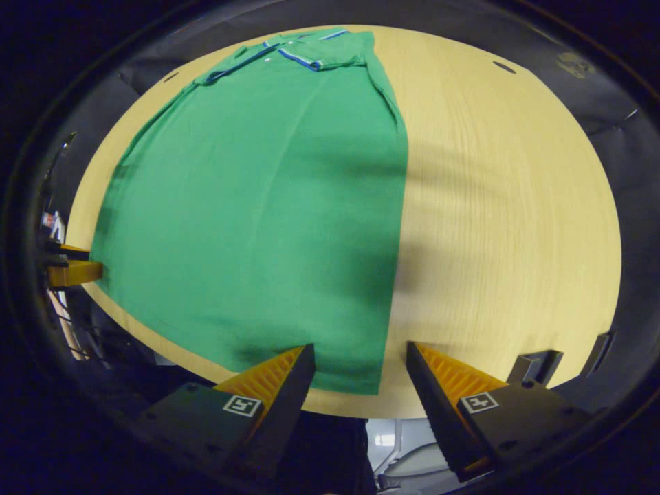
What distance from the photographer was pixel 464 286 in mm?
131

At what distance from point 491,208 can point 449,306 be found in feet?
0.302

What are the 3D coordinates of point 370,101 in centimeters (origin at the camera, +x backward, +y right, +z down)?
(-16.0, 3.2, -15.4)

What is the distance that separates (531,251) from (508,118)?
0.585 ft

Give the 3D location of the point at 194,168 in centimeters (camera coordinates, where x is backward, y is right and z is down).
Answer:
(-16.9, -13.1, -8.5)

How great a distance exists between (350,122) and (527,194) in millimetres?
173

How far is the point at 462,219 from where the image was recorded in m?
0.137

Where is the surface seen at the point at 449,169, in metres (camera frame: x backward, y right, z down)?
(-0.144, 0.091, -0.070)

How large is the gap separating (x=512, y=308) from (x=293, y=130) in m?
0.243

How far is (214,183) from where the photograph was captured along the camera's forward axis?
0.534 feet

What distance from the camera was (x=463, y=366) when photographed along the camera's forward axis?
0.091 metres

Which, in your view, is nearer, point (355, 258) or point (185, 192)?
point (355, 258)

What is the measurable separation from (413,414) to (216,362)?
17.5 centimetres

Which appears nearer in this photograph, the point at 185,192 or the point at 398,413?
the point at 398,413

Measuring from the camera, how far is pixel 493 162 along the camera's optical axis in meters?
0.140

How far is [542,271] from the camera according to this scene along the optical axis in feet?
0.396

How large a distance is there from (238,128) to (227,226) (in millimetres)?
113

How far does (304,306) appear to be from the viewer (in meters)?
0.142

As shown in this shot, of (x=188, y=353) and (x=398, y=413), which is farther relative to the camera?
(x=188, y=353)

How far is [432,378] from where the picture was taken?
3.41 inches

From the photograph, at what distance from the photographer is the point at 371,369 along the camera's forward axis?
0.133 m
